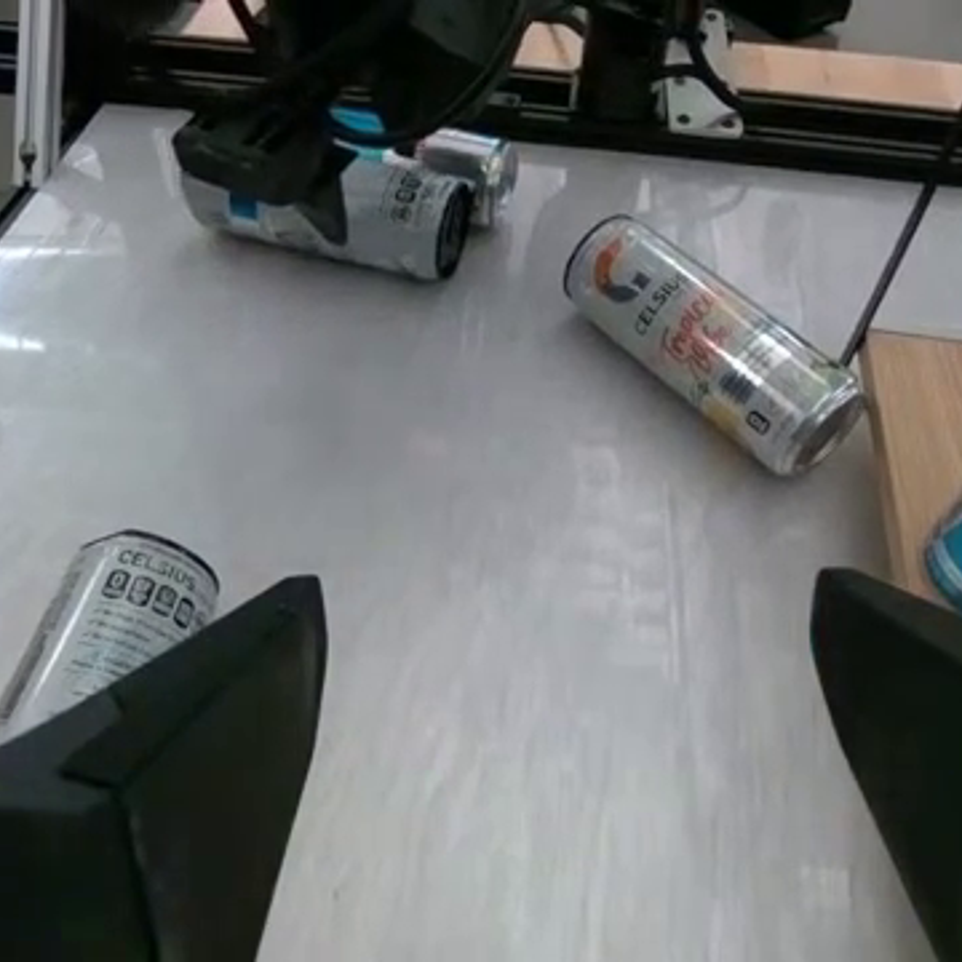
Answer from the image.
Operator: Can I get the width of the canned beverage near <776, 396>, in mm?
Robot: roughly 52 mm
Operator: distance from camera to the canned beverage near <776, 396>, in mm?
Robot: roughly 386 mm
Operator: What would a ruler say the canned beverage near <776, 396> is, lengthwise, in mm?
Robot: roughly 159 mm
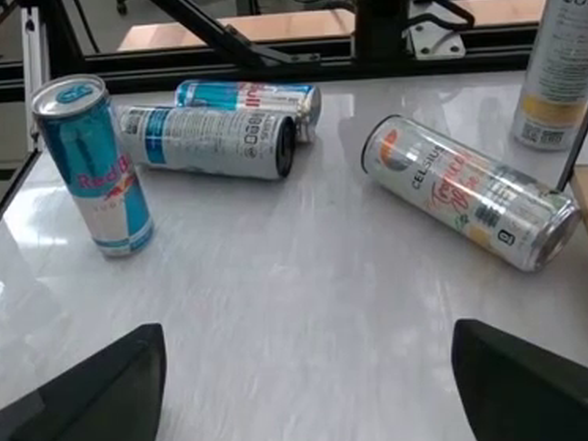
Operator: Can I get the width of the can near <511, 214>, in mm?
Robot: roughly 53 mm
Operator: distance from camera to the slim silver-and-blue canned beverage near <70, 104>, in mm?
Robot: roughly 332 mm
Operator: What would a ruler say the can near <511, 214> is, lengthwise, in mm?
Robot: roughly 160 mm
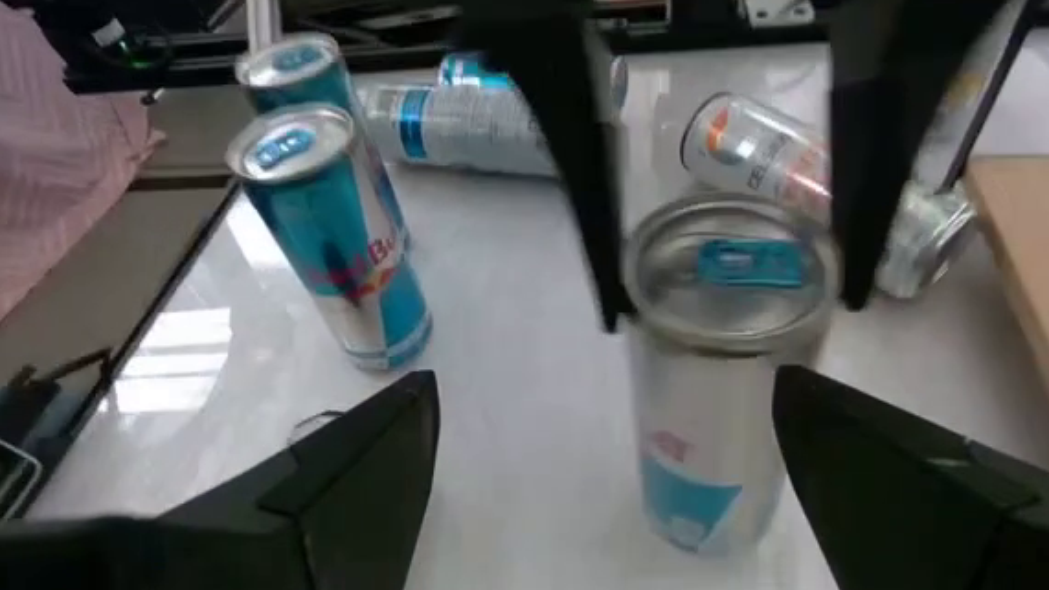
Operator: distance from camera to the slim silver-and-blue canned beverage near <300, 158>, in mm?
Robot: roughly 237 mm
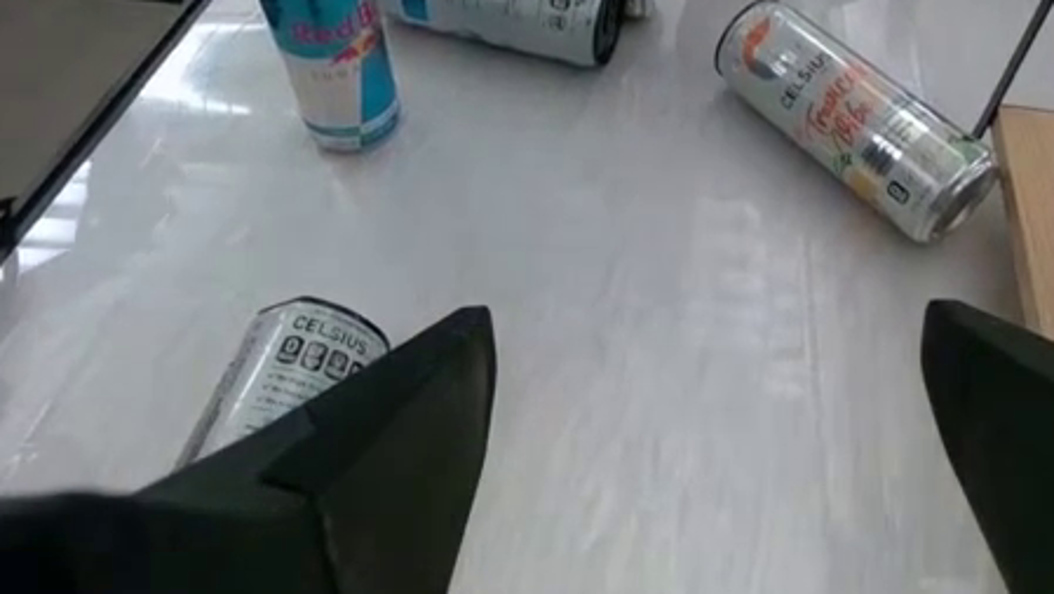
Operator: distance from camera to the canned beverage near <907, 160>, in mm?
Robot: roughly 363 mm
